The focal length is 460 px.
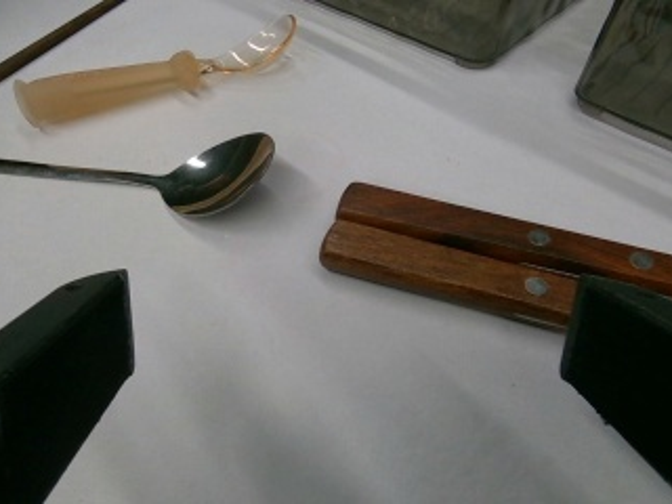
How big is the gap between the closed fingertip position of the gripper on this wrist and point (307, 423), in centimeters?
3.9

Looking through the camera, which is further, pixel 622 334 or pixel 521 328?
pixel 521 328

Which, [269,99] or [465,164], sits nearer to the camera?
[465,164]

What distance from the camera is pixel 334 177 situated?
6.65 inches

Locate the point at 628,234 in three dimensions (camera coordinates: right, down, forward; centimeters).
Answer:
(9.1, -0.6, 14.9)

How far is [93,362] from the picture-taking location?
6.9 centimetres

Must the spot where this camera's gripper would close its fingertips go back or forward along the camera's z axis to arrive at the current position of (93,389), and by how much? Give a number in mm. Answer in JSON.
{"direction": "back", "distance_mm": 44}

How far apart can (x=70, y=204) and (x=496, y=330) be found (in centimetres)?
15.6

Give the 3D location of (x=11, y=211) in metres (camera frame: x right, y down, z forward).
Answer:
(-0.126, -0.016, 0.167)

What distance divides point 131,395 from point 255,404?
0.116 ft

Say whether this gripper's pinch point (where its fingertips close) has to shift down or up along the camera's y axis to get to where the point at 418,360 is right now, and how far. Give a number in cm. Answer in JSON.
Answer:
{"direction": "down", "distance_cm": 2.3}

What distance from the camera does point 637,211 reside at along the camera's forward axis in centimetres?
15.4

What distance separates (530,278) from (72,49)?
25.4cm

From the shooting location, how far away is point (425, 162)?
0.171 meters

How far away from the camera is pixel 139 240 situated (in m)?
0.156

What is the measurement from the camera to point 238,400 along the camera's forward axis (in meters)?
0.121

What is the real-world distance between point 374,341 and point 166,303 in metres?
0.065

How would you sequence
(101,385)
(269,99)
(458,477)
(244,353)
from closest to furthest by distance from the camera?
(101,385)
(458,477)
(244,353)
(269,99)

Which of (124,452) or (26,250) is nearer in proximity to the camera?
(124,452)

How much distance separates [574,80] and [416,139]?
0.242 feet

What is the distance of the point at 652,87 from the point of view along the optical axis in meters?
0.163

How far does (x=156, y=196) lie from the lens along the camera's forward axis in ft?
0.550

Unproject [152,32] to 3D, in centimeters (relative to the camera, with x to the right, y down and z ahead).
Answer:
(-10.1, -12.1, 24.3)

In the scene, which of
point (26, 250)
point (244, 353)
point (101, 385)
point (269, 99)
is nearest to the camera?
point (101, 385)

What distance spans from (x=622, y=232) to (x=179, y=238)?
0.472 ft

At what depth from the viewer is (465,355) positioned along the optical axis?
0.416 ft

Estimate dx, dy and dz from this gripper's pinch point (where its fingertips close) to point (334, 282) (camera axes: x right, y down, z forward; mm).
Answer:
(0, 3, 29)
